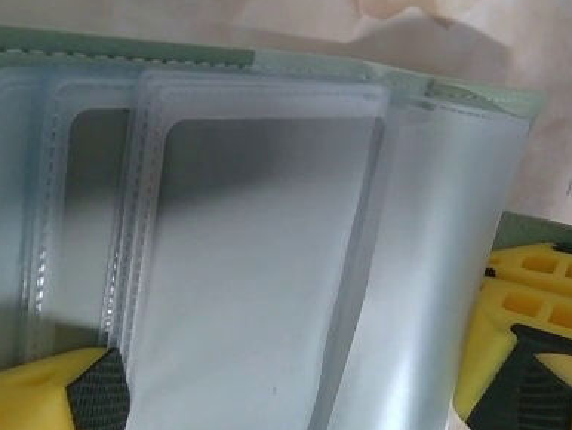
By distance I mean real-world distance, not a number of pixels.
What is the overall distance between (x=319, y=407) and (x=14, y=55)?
0.106 metres

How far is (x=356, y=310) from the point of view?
135 mm

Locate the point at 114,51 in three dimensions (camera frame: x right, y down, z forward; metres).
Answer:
(-0.026, -0.025, 0.088)

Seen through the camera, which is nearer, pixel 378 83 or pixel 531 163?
pixel 378 83

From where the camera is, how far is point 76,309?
92mm

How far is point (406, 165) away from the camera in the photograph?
0.123m

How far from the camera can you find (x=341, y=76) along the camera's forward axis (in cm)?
12.1

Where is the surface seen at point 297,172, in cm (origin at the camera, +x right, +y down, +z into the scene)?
(0.2, -0.8, 11.3)

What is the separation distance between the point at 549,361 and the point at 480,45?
0.099 metres

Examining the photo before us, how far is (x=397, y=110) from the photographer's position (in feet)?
0.399

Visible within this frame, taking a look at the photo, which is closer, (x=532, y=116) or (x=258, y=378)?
(x=258, y=378)

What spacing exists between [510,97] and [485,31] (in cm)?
2.8

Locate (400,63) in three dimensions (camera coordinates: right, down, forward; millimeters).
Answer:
(27, -36, 135)

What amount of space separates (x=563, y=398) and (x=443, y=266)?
0.054 metres

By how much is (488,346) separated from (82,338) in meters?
0.101

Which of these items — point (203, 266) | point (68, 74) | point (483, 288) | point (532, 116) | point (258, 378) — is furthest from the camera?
point (532, 116)

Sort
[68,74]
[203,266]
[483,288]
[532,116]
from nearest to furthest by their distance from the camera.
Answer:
[68,74]
[203,266]
[483,288]
[532,116]

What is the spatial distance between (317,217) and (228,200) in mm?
24

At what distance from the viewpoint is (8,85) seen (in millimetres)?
75

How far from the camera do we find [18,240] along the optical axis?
8.3cm

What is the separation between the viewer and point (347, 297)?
0.135m

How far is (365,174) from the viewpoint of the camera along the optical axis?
0.126m

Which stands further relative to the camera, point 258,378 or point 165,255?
point 258,378
